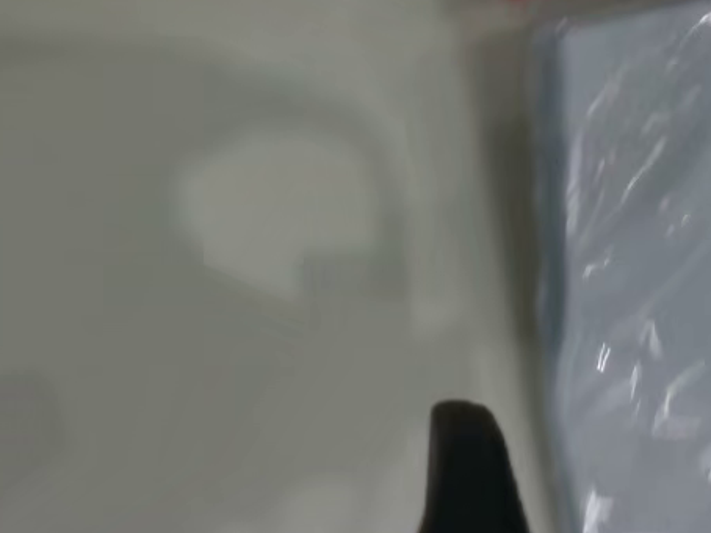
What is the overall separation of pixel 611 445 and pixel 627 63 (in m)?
0.096

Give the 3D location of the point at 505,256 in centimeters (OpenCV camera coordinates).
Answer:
(3.7, -0.3, 23.8)

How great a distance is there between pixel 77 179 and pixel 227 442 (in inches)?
2.69

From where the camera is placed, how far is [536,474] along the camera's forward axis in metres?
0.245

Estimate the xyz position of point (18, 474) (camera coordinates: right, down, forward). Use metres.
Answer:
(-0.072, 0.045, 0.205)

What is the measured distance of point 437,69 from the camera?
0.229 metres

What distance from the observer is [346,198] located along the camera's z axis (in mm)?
224

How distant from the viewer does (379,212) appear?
22.7cm

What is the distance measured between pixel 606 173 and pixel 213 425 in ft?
0.370

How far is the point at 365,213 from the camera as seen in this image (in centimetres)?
22.6

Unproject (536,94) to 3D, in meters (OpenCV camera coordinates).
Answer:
(0.043, -0.041, 0.232)

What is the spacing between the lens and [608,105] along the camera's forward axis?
0.236 m

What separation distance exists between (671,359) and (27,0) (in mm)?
177

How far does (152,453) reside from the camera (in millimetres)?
214

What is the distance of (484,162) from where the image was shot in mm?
234

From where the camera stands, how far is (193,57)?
0.693 ft

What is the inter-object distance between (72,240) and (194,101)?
0.134 ft

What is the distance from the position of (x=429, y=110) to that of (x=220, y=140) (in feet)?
0.168
